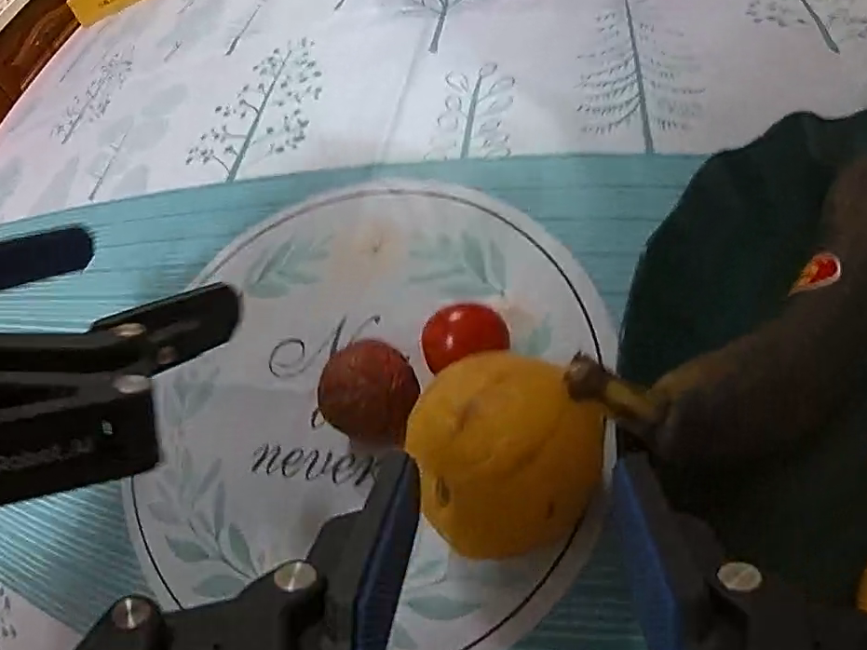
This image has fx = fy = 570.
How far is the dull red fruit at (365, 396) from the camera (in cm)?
17.9
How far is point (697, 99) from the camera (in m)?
0.241
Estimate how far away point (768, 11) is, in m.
0.273
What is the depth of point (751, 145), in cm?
19.1
